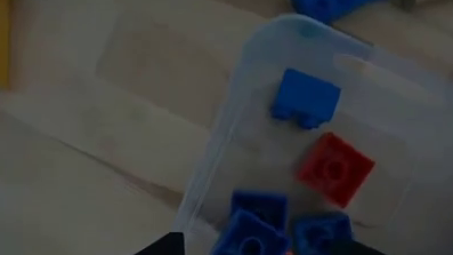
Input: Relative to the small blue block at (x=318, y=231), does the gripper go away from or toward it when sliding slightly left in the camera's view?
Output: Away from.
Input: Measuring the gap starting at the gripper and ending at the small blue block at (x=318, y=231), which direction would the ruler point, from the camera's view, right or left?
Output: Right.
